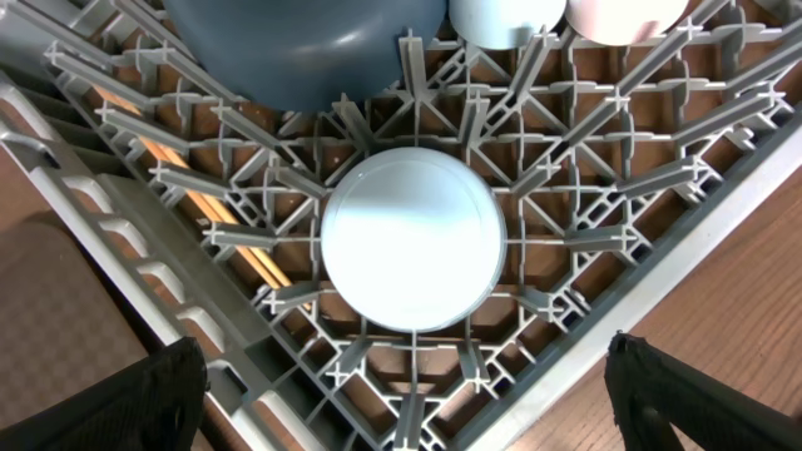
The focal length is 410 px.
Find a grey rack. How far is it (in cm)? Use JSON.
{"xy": [82, 157], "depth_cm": 29.0}
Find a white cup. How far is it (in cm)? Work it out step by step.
Pixel: (496, 24)
Opposite edges: (453, 25), (554, 25)
Size in pixels = 554 - 453 = 101 px
Physical size ≈ 6.3 cm
Depth = focal length · physical size / size in pixels = 410 · 6.3 / 101 = 25.6 cm
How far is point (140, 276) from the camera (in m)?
0.238
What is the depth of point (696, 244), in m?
0.263
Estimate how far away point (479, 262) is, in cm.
21.6
